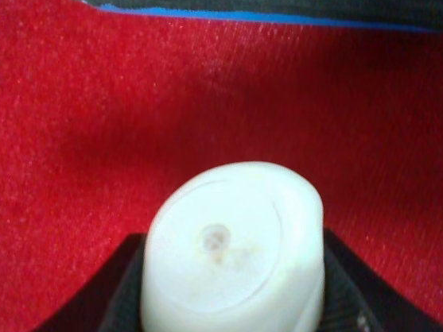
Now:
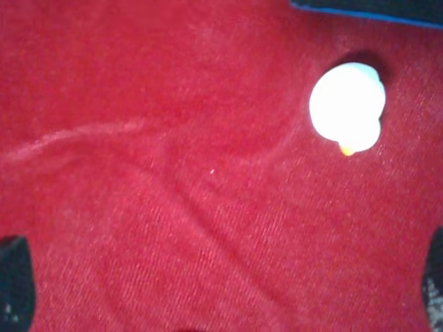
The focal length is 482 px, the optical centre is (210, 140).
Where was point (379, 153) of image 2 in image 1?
hidden
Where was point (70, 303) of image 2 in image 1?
out of view
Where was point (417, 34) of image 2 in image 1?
[355, 44]
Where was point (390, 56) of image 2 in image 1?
[307, 92]
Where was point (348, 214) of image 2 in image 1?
out of view
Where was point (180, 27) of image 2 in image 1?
out of view
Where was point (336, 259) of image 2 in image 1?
out of view
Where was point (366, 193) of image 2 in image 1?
out of view
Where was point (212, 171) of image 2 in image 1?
out of view
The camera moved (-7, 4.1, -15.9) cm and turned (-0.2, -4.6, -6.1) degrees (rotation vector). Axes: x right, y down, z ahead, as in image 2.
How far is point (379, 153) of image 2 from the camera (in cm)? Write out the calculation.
Same point in image 1: hidden, so can't triangulate
Estimated depth: about 31.9 cm
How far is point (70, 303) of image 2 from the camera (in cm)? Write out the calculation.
Same point in image 1: out of view, so can't triangulate
Estimated depth: about 34.5 cm
